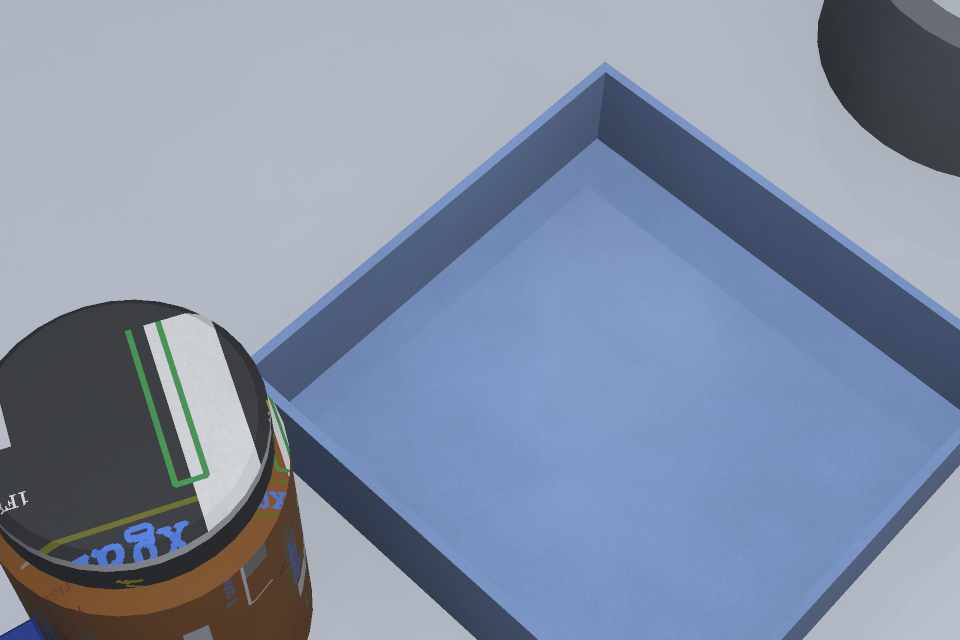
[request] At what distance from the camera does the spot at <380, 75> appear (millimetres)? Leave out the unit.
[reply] 487
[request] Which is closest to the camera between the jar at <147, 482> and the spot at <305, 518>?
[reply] jar at <147, 482>
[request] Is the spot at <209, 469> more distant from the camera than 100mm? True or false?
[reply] True.
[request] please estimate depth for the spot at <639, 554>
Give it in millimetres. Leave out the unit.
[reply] 408
